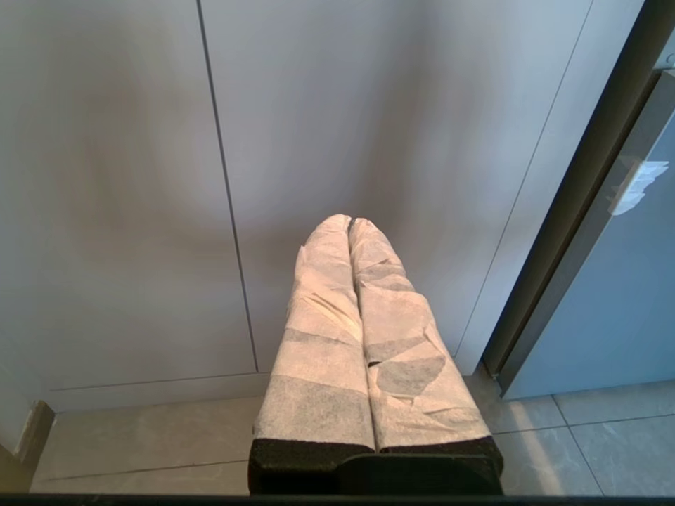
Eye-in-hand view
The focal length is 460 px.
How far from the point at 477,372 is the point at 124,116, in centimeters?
98 centimeters
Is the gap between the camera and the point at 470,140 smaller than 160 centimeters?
Yes.
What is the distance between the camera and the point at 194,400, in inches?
The camera is 40 inches from the point at 194,400.
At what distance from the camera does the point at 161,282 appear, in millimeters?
About 752 millimeters from the camera.
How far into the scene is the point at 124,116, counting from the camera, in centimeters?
It's 55 centimeters away.
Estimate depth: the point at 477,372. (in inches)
About 46 inches from the camera.
